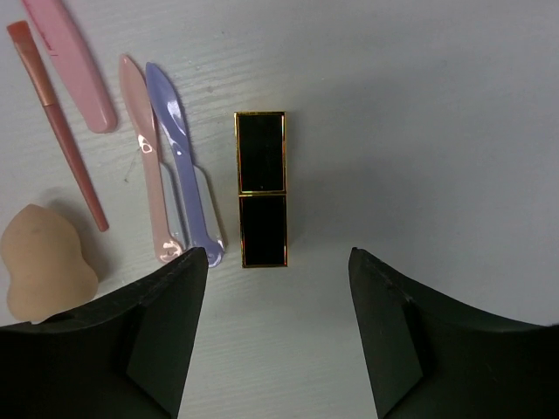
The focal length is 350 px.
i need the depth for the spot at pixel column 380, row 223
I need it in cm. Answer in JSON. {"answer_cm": 18.4}
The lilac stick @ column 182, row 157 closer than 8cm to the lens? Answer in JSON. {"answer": false}
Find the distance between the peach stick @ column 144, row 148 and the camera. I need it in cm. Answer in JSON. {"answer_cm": 17.1}
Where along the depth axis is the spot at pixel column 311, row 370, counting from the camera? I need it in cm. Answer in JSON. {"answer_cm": 20.6}
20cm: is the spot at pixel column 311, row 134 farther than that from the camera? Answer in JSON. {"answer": false}
